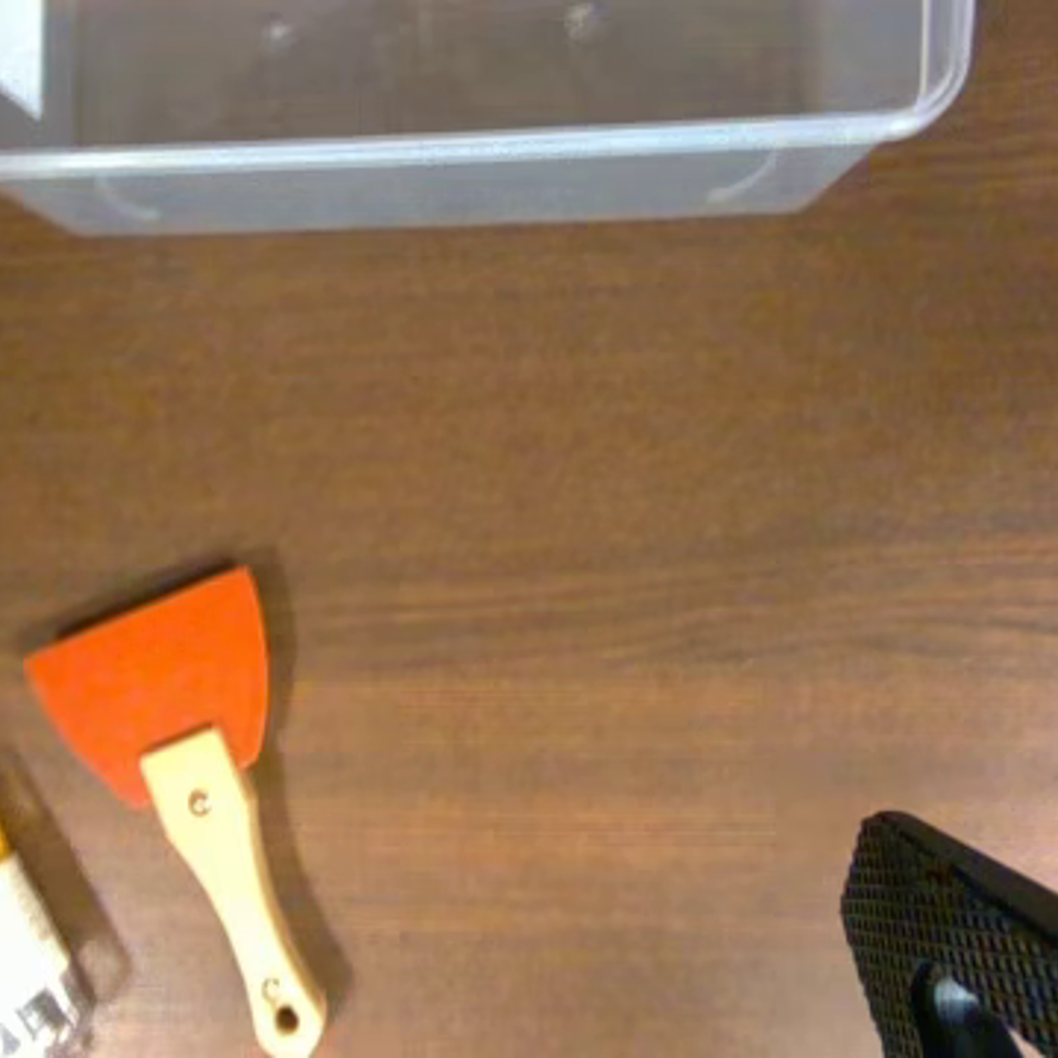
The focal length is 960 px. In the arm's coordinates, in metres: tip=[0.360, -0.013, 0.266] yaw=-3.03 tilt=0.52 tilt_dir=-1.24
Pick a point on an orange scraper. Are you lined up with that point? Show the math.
Orange scraper: pixel (154, 680)
Spot straight below the gripper: (486, 654)
Error right in the picture ≈ -0.127 m
Error up in the picture ≈ -0.012 m
Picture right, in the arm's axes = (cos(yaw), sin(yaw)) = (cos(-3.03), sin(-3.03)) = (-0.994, -0.111)
Picture up, in the arm's axes = (-sin(yaw), cos(yaw)) = (0.111, -0.994)
Move = error right * picture right + error up * picture up = -0.127 * (-0.994, -0.111) + (-0.012) * (0.111, -0.994) = (0.125, 0.026) m
Target = tip + move = (0.360, -0.013) + (0.125, 0.026) = (0.485, 0.013) m
Length of the move = sqrt(0.125^2 + 0.026^2) = 0.128 m
Lined up (within 0.02 m)? 0.128 >= 0.02, so no
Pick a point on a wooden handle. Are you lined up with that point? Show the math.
Wooden handle: pixel (201, 792)
Spot straight below the gripper: (486, 654)
Error right in the picture ≈ -0.108 m
Error up in the picture ≈ -0.053 m
Picture right, in the arm's axes = (cos(yaw), sin(yaw)) = (cos(-3.03), sin(-3.03)) = (-0.994, -0.111)
Picture up, in the arm's axes = (-sin(yaw), cos(yaw)) = (0.111, -0.994)
Move = error right * picture right + error up * picture up = -0.108 * (-0.994, -0.111) + (-0.053) * (0.111, -0.994) = (0.101, 0.065) m
Target = tip + move = (0.360, -0.013) + (0.101, 0.065) = (0.461, 0.052) m
Length of the move = sqrt(0.101^2 + 0.065^2) = 0.120 m
Lined up (within 0.02 m)? 0.120 >= 0.02, so no
